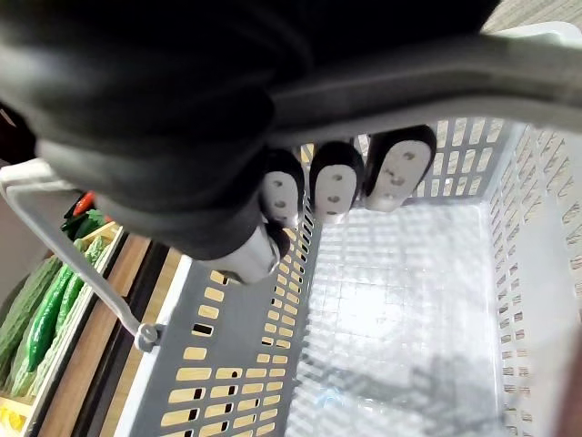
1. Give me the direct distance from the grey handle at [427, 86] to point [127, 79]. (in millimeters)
55
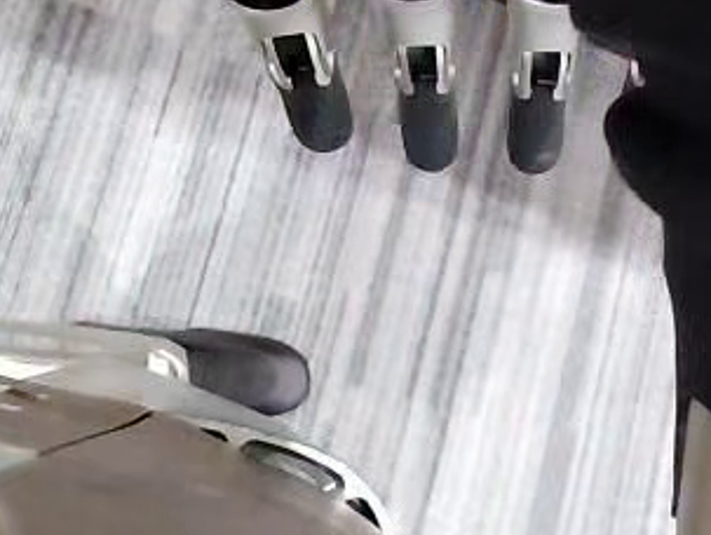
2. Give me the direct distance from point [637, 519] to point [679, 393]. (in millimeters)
609
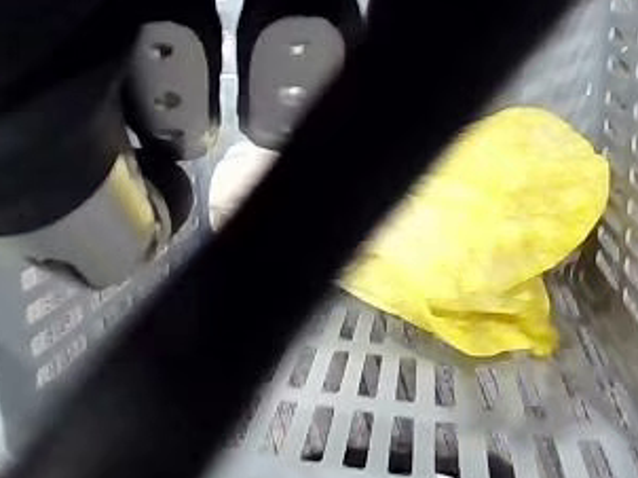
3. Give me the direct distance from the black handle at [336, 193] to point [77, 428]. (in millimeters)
49
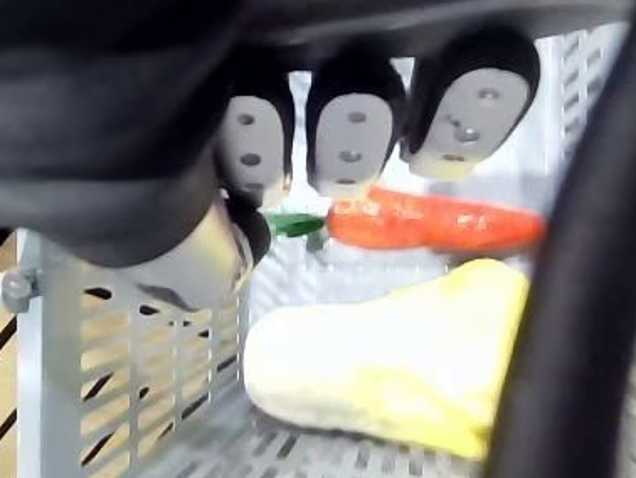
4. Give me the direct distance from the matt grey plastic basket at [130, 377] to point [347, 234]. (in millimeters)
169
